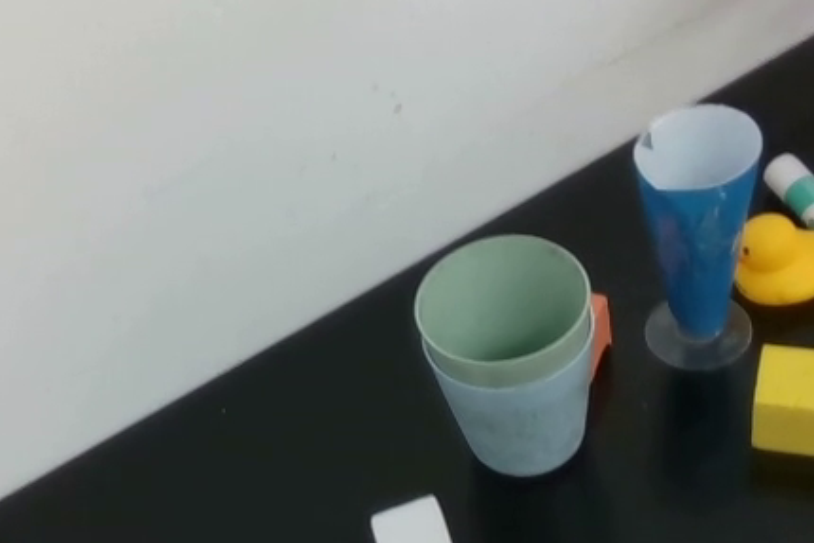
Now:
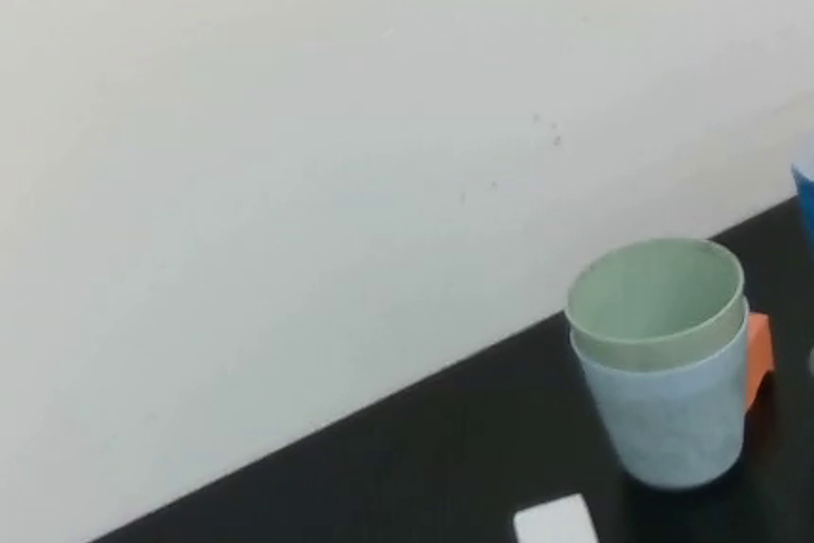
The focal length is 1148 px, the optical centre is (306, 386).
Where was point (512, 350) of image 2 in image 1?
[358, 315]
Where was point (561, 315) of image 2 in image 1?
[405, 273]
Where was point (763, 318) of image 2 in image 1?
[603, 300]
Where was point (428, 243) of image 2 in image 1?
[271, 216]
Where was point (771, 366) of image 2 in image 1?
[609, 340]
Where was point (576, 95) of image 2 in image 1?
[418, 60]
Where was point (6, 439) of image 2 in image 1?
out of view
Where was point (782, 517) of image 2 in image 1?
[623, 509]
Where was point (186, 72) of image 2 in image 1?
[1, 66]
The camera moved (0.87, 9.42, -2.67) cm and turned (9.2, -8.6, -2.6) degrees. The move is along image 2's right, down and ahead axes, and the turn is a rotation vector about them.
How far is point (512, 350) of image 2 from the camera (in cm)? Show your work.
Same point in image 1: (358, 315)
Lens distortion: small
With the camera's turn undone = (358, 315) rotated by (-9.2, 8.6, 2.6) degrees = (533, 507)
Disparity in y = 507 - 350 = 157 px
Pixels from centre = 507 - 386 = 121 px
Depth = (focal length · move down - pixels from centre · move ahead) / disparity = (1148 · 9.42 - 121 · (-2.67)) / 157 = (10814.16 - (-323.07)) / 157 = 11137.23 / 157 = 70.9 cm
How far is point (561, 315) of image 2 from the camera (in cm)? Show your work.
Same point in image 1: (405, 273)
Lens distortion: small
With the camera's turn undone = (405, 273) rotated by (-9.2, 8.6, 2.6) degrees = (583, 466)
Disparity in y = 466 - 315 = 151 px
Pixels from centre = 466 - 386 = 80 px
Depth = (focal length · move down - pixels from centre · move ahead) / disparity = (1148 · 9.42 - 80 · (-2.67)) / 151 = (10814.16 - (-213.6)) / 151 = 11027.76 / 151 = 73.0 cm
